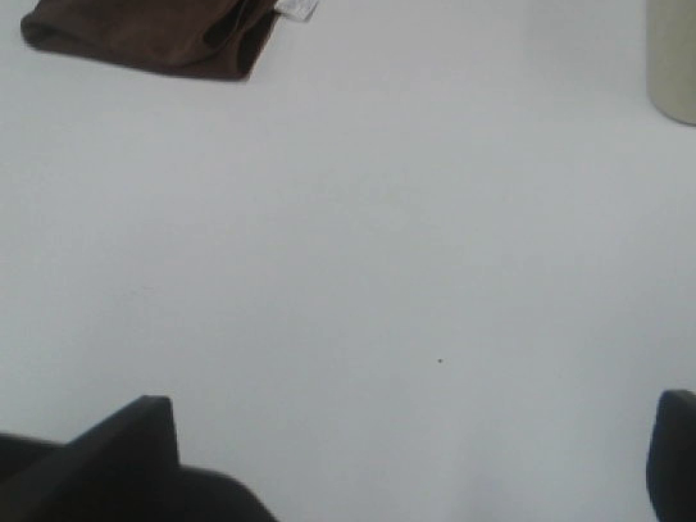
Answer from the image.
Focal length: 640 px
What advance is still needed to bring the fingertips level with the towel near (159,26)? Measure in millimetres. 401 millimetres.
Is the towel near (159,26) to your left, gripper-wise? Yep.
